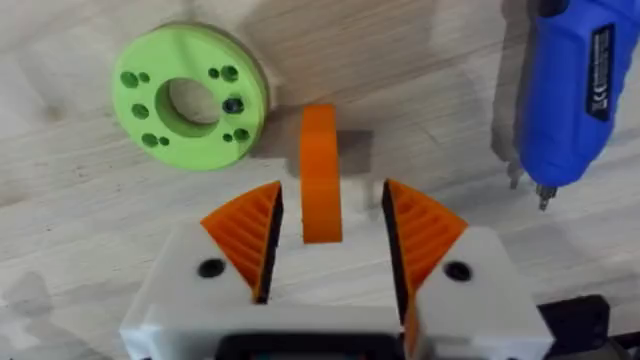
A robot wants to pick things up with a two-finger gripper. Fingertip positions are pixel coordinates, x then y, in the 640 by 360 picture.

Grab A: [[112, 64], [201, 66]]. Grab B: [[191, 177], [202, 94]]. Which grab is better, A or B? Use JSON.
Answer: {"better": "B", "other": "finger_hits_object"}

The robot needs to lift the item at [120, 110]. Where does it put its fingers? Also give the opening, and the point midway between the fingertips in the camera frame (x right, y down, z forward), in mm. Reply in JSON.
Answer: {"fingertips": [[116, 32], [193, 96]], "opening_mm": 53, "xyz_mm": [-100, -65, 218]}

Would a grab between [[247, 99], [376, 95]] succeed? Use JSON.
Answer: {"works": false, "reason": "misses"}

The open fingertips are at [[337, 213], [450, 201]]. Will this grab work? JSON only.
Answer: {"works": false, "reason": "finger_hits_object"}

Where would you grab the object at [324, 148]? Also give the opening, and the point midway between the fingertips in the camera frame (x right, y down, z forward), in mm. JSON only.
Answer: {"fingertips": [[283, 180], [360, 174]], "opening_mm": 42, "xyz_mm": [-2, 1, 195]}

